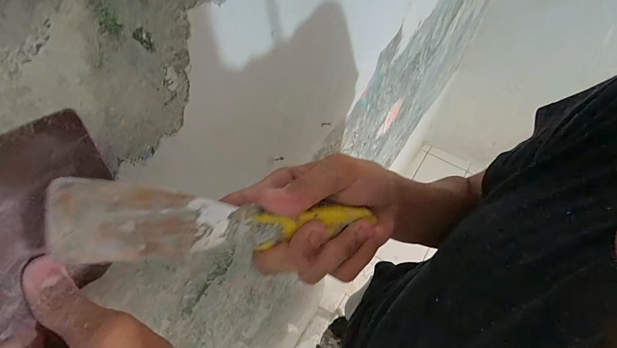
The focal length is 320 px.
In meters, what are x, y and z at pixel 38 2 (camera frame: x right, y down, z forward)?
(-0.107, -0.068, 0.125)

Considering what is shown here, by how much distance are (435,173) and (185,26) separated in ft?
7.779

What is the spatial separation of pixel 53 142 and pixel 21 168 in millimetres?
18

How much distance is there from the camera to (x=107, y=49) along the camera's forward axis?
0.156 m

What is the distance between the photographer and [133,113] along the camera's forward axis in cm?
18.7

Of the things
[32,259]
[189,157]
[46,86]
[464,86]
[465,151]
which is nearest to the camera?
[46,86]

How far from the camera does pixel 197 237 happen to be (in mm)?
185

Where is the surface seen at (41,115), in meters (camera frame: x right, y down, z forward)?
(-0.122, -0.027, 0.146)

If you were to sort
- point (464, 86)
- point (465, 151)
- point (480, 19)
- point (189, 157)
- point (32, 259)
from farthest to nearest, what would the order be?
point (465, 151) > point (464, 86) > point (480, 19) > point (189, 157) > point (32, 259)

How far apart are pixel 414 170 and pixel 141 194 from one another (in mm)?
2362

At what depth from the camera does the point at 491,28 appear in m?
1.594

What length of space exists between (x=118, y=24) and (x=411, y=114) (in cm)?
108.9

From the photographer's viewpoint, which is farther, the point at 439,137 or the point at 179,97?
the point at 439,137

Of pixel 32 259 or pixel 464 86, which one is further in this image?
pixel 464 86

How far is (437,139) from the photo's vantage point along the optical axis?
2264 millimetres

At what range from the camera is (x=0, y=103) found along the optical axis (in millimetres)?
131

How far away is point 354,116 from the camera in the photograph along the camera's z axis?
22.04 inches

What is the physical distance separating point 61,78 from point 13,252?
93 millimetres

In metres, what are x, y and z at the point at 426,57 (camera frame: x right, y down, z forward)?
(0.310, -0.307, 0.839)

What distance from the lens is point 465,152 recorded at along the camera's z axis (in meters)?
2.243

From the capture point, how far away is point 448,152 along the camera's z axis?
89.98 inches

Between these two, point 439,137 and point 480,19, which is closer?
point 480,19
